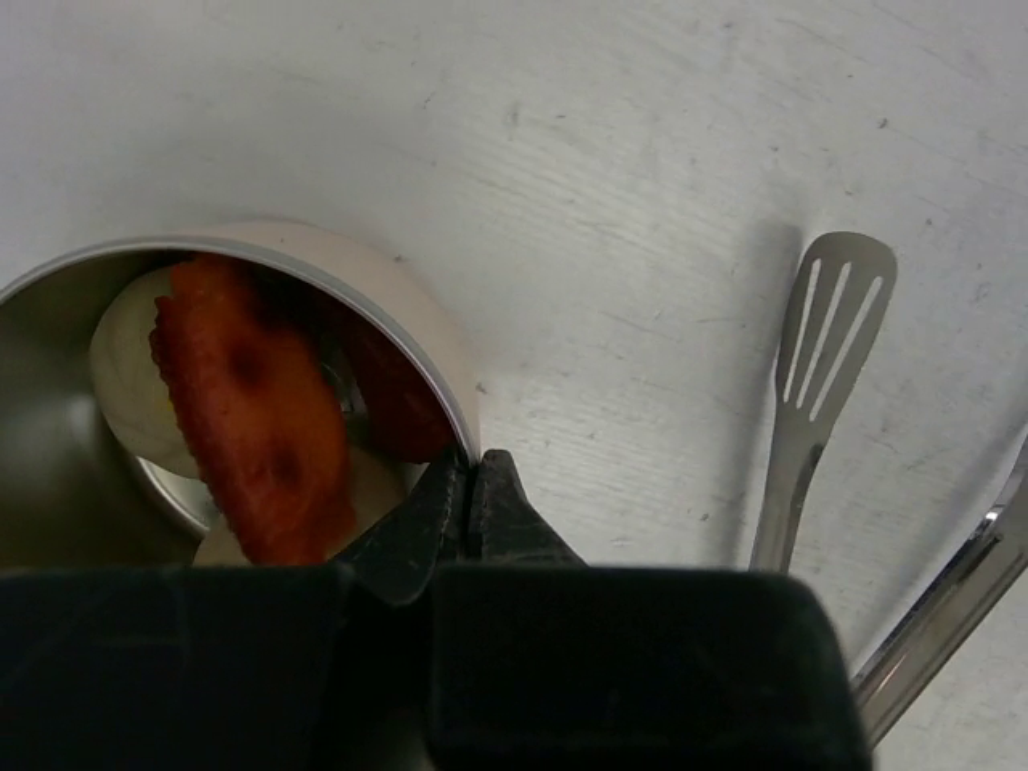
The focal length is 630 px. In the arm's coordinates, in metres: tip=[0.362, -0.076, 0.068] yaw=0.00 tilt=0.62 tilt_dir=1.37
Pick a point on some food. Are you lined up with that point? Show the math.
Food: pixel (130, 389)
Where the gripper would land if lowered vertically: (464, 404)
Gap right in the image ≈ -0.084 m
Gap up in the image ≈ 0.016 m
Image right, in the arm's axes = (cos(yaw), sin(yaw)) = (cos(0.00), sin(0.00)) = (1.000, 0.000)
Image up, in the arm's axes = (-sin(yaw), cos(yaw)) = (0.000, 1.000)
Move = gap right × image right + gap up × image up = -0.084 × (1.000, 0.000) + 0.016 × (0.000, 1.000) = (-0.084, 0.016) m
Goal = tip + move = (0.362, -0.076) + (-0.084, 0.016) = (0.278, -0.060) m
Distance to move = √((-0.084)² + 0.016²) = 0.086 m
Lined up (within 0.02 m)? 0.086 ≥ 0.02, so no
